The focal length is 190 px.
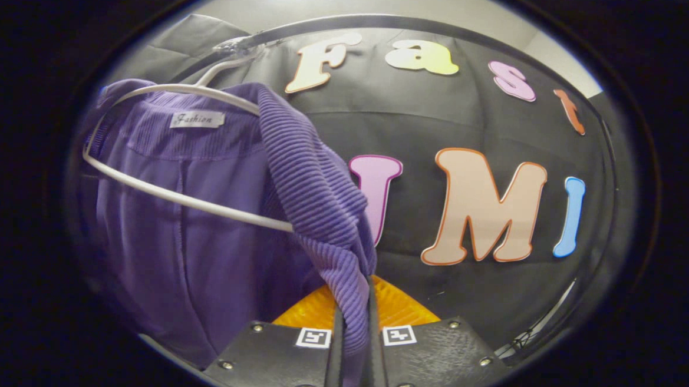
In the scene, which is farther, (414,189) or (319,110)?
(319,110)

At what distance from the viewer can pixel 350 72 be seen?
1.615 ft

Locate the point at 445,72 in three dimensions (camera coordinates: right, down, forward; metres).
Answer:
(0.316, -0.448, 0.420)

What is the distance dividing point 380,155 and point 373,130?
0.078 meters

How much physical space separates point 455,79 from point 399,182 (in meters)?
0.435

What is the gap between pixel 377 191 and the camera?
0.425 meters

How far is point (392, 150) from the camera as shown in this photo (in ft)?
1.403

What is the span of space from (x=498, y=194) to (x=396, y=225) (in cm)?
27.7

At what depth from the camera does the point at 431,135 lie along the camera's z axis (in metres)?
0.403

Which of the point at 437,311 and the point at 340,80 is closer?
the point at 437,311

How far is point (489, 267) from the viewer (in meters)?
0.350

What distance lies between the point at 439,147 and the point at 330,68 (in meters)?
0.469

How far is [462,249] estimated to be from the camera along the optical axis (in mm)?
366

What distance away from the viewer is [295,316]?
0.079m

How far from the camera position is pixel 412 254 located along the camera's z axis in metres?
0.402

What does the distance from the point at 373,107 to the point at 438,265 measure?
0.488 meters

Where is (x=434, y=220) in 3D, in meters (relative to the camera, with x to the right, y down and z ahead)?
(0.201, 0.067, 0.387)

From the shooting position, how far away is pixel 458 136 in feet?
1.261

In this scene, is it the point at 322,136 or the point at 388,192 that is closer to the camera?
the point at 388,192

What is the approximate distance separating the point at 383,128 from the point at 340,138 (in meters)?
0.114

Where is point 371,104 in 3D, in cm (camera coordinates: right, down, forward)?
(7.0, -27.4, 45.6)
